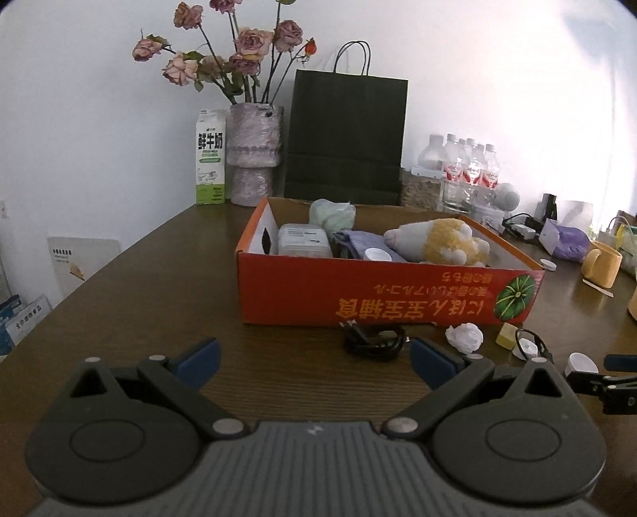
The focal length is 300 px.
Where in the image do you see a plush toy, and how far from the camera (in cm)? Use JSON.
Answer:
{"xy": [437, 240], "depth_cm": 32.0}

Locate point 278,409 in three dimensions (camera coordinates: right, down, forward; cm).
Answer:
(-2.6, 9.9, 18.8)

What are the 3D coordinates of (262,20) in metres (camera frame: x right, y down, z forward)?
(-0.140, -0.643, 0.570)

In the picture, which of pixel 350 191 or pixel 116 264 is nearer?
pixel 116 264

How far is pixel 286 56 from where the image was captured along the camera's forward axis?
0.61 m

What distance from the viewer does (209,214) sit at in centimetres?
60.7

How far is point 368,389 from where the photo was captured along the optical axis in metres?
0.21

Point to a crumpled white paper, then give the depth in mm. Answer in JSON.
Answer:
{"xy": [463, 337], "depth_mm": 245}

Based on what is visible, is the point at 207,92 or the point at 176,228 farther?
the point at 207,92

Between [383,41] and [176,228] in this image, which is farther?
[383,41]

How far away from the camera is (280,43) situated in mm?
470

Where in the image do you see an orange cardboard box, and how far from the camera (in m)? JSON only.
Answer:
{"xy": [358, 294], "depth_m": 0.258}

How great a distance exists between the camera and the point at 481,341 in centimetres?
25.2

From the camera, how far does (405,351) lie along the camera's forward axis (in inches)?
9.87

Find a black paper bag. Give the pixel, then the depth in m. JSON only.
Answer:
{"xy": [346, 135], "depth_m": 0.604}

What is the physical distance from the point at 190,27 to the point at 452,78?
26.04 inches

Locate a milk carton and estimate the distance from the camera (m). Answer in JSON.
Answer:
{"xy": [210, 157], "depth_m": 0.642}

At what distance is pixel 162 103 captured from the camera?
26.18 inches

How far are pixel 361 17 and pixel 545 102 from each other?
611 millimetres

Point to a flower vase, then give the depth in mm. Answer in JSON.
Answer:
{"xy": [255, 155], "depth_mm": 620}

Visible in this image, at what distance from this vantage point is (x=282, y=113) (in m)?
0.62

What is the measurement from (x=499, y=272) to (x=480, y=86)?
67.9 centimetres

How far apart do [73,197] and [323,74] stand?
36.17 inches
